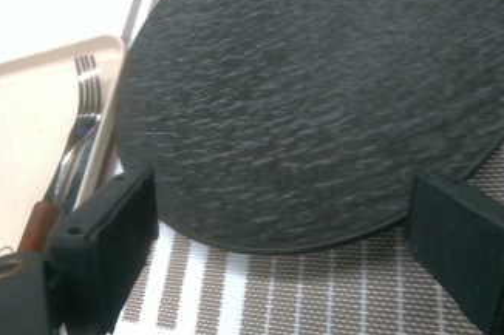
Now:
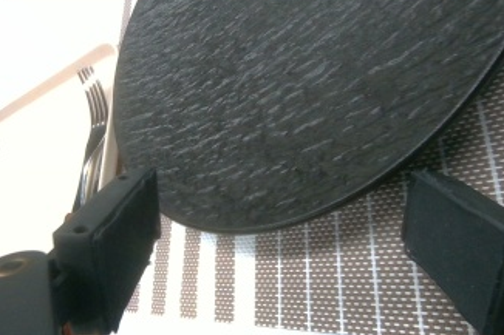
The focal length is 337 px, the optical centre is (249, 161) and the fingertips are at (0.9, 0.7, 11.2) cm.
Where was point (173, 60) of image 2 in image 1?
[186, 71]
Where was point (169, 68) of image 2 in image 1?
[180, 78]
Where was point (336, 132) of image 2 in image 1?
[348, 174]
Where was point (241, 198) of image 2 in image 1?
[249, 219]
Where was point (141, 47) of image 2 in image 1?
[153, 50]
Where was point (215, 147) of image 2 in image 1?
[223, 165]
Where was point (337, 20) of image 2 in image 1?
[356, 74]
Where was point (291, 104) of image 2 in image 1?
[304, 139]
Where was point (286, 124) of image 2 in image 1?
[298, 157]
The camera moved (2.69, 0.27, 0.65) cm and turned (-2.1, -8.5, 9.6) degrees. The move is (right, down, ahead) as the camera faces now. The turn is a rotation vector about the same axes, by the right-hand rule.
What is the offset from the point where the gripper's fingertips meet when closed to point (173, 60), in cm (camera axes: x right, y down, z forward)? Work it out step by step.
Match in image 1: (186, 71)
Lens distortion: small
Corrected for the turn = (186, 71) rotated by (2.1, 8.5, -9.6) degrees = (221, 67)
Parallax in x = 221 - 173 = 48 px
Pixels from centre = 221 - 249 = -28 px
Depth = (focal length * move right - pixels from centre * move ahead) / parallax = (337 * 2.69 - (-28) * 0.65) / 48 = (906.53 - (-18.2)) / 48 = 924.73 / 48 = 19.3 cm
Right of the camera = (x - centre x) * depth / focal length = (173 - 249) * 19.3 / 337 = -4.4 cm
Down from the camera = (y - centre y) * depth / focal length = (60 - 161) * 19.3 / 337 = -5.8 cm
From the fingertips = (right, down, depth) - fingertips = (-4.4, -5.8, 19.3) - (0.9, 0.7, 11.2) = (-5.3, -6.5, 8.1) cm
Between the fingers? no
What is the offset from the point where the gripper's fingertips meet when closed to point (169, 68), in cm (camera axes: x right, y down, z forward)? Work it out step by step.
Match in image 1: (180, 78)
Lens distortion: small
Corrected for the turn = (180, 78) rotated by (2.1, 8.5, -9.6) degrees = (217, 75)
Parallax in x = 217 - 169 = 48 px
Pixels from centre = 217 - 249 = -32 px
Depth = (focal length * move right - pixels from centre * move ahead) / parallax = (337 * 2.69 - (-32) * 0.65) / 48 = (906.53 - (-20.8)) / 48 = 927.33 / 48 = 19.3 cm
Right of the camera = (x - centre x) * depth / focal length = (169 - 249) * 19.3 / 337 = -4.6 cm
Down from the camera = (y - centre y) * depth / focal length = (68 - 161) * 19.3 / 337 = -5.3 cm
From the fingertips = (right, down, depth) - fingertips = (-4.6, -5.3, 19.3) - (0.9, 0.7, 11.2) = (-5.5, -6.0, 8.1) cm
Between the fingers? no
